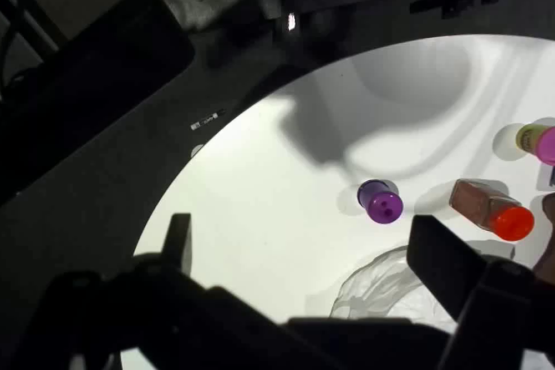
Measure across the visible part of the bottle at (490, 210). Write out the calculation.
Real size ≈ 5.1 cm
Edges: (482, 228), (500, 192)
Size in the image = sqrt((500 - 482)^2 + (228 - 192)^2) = 40 px
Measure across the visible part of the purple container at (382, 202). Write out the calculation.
Real size ≈ 4.1 cm
Edges: (367, 213), (391, 190)
Size in the image = sqrt((391 - 367)^2 + (213 - 190)^2) = 33 px
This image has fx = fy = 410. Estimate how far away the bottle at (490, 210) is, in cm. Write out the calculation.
Depth = focal length * real size / size in the image = 410 * 5.1 / 40 = 52.3 cm
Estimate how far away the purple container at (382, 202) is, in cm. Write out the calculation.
Depth = focal length * real size / size in the image = 410 * 4.1 / 33 = 50.9 cm
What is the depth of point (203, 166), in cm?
58.9
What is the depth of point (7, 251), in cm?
165.6
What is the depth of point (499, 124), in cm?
54.1
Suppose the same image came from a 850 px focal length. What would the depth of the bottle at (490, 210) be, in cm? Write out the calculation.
Depth = focal length * real size / size in the image = 850 * 5.1 / 40 = 108.4 cm
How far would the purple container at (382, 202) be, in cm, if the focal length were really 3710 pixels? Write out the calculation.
Depth = focal length * real size / size in the image = 3710 * 4.1 / 33 = 460.9 cm
